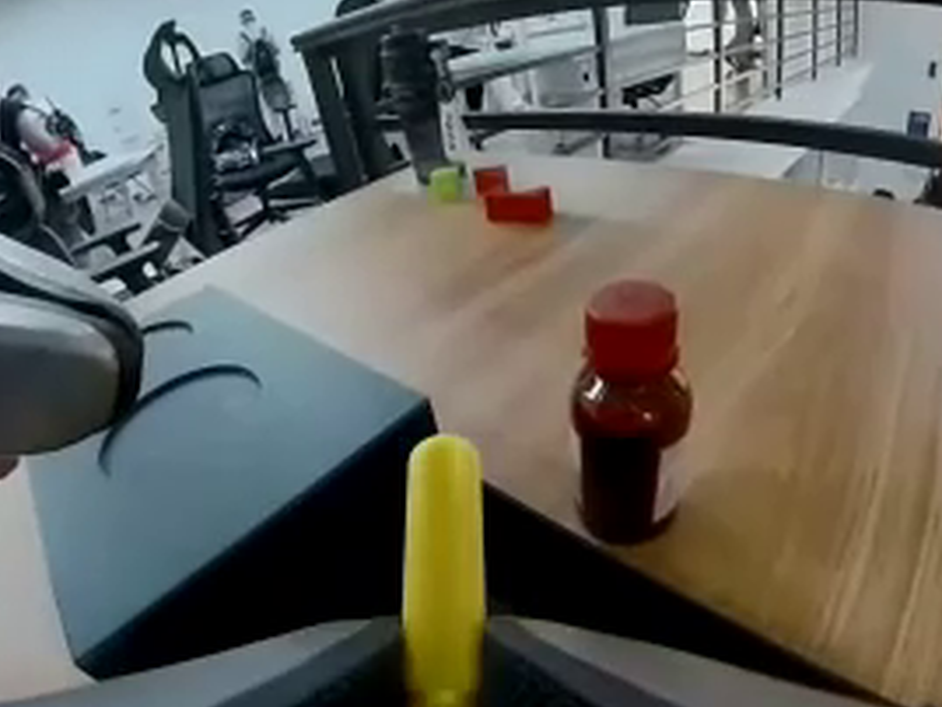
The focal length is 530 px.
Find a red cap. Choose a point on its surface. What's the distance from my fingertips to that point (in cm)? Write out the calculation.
Where the fingertips would meet: pixel (410, 610), depth ≈ 10.7 cm
Red cap: pixel (632, 316), depth ≈ 15.9 cm
Ahead = object depth − fingertip depth = 15.9 − 10.7 = 5.2 cm
Right of the fingertips ≈ 6.6 cm
Down from the fingertips ≈ -6.7 cm
Distance = √(ahead² + right² + down²) = √(5.2² + 6.6² + (-6.7)²) = 10.7 cm
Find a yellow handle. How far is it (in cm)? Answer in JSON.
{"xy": [446, 603], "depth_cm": 11.1}
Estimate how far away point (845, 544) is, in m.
0.18
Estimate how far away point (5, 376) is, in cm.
8.0
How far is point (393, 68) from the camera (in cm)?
62.0
